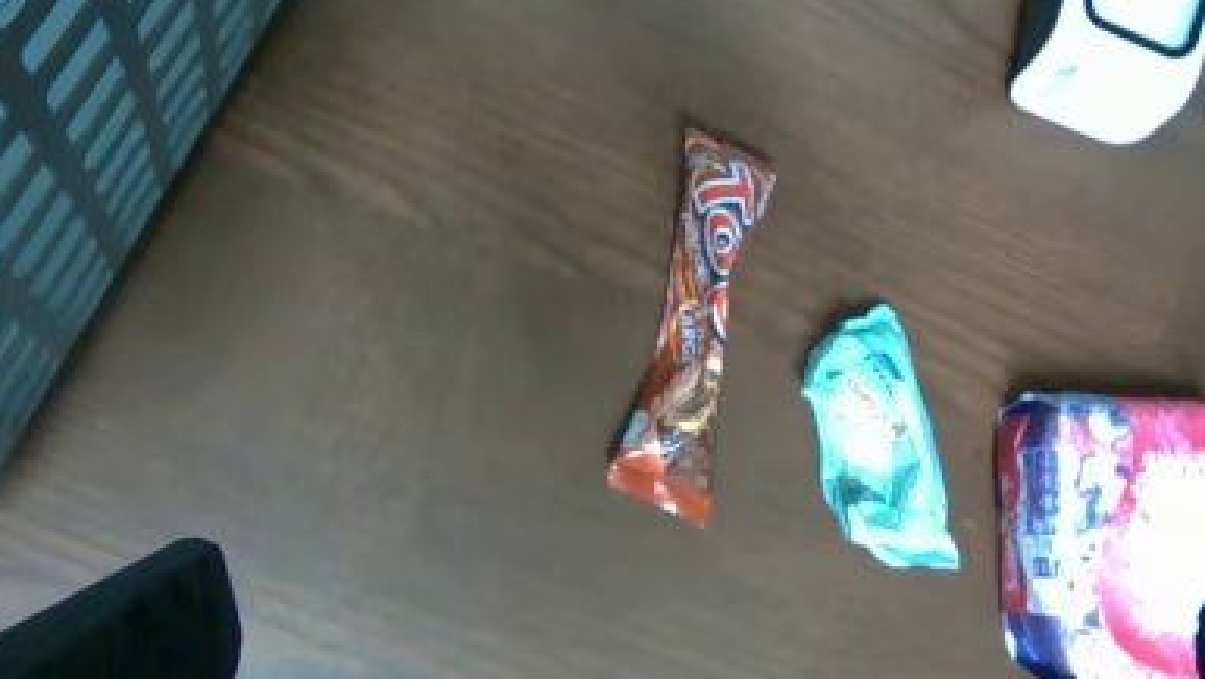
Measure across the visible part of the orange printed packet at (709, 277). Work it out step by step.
True span ≈ 16.9 cm
Edges: (657, 505), (739, 151)
Span in the image = √((739 − 657)² + (505 − 151)²) = 363 px
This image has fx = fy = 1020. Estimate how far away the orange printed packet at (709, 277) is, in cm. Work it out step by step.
Distance = focal length × true span / span in the image = 1020 × 16.9 / 363 = 47.5 cm
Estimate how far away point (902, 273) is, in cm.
53.4
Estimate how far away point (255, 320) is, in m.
0.438
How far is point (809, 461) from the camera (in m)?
0.487
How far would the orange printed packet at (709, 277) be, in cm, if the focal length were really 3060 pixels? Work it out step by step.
Distance = focal length × true span / span in the image = 3060 × 16.9 / 363 = 142.5 cm
